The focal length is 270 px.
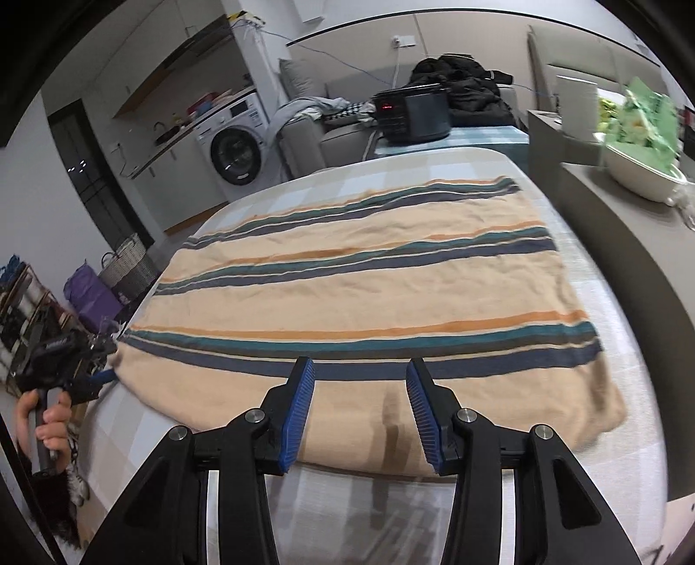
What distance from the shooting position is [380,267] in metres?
0.255

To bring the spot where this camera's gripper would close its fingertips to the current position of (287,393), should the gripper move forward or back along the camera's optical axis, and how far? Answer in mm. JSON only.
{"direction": "back", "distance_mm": 40}

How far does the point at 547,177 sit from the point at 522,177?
12.06 inches

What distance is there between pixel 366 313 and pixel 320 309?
4.8cm

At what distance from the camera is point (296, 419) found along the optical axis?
83 millimetres

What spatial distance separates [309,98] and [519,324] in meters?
1.861

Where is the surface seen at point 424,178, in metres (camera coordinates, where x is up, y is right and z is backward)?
(0.199, 0.112, -0.401)

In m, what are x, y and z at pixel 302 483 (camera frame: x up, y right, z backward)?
(-0.122, -0.036, -0.141)

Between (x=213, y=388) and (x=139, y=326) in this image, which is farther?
(x=139, y=326)

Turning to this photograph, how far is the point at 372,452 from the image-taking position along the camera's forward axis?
137 mm

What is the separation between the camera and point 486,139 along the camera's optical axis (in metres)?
0.765

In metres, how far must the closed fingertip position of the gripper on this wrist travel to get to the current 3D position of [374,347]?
0.065

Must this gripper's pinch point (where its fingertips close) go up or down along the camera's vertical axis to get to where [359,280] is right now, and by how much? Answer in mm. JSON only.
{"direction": "up", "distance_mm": 52}

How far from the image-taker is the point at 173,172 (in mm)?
1965

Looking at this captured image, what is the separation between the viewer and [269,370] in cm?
21.0

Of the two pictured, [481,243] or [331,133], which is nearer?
[481,243]

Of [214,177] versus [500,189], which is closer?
[500,189]

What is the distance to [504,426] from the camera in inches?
4.72

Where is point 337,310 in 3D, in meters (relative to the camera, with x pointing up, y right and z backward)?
(-0.011, -0.018, -0.235)

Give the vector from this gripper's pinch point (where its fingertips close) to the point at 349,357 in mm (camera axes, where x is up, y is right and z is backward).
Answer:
(-8, -6, -65)

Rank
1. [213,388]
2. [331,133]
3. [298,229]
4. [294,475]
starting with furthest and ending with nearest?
[331,133], [298,229], [213,388], [294,475]

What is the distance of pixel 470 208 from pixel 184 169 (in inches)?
106.27

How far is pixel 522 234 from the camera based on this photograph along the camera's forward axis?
21.7 centimetres

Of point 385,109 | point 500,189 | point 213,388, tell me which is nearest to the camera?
point 213,388

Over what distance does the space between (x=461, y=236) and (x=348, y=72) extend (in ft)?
7.125

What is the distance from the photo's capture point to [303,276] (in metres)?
0.290

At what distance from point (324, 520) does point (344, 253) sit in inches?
10.02
